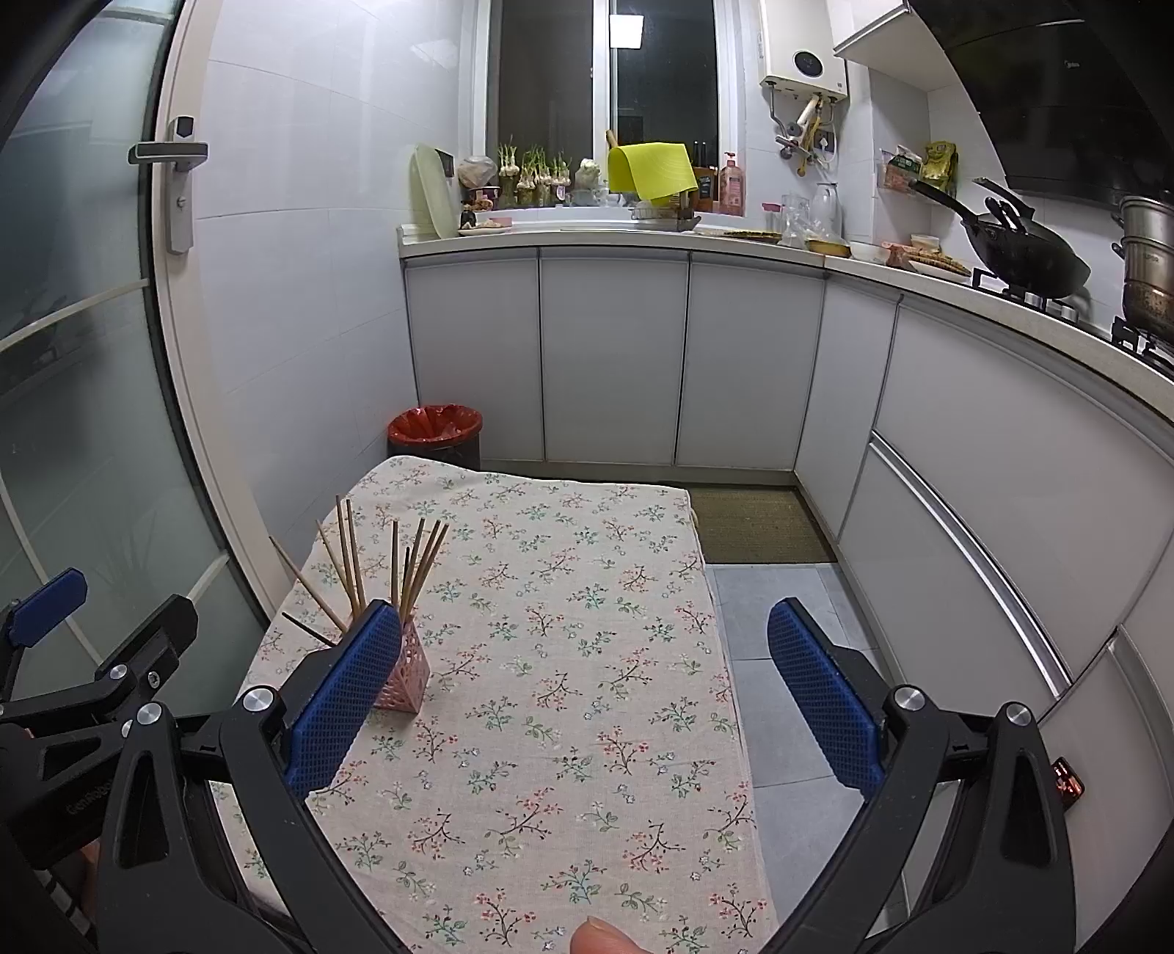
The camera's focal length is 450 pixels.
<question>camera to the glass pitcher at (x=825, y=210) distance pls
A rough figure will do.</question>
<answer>approx. 123 cm</answer>
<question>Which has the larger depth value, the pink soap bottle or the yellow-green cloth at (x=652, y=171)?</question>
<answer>the pink soap bottle</answer>
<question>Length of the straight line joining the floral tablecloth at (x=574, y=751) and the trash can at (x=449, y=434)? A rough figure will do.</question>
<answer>approx. 97 cm</answer>
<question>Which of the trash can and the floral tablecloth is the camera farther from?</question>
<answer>the trash can</answer>
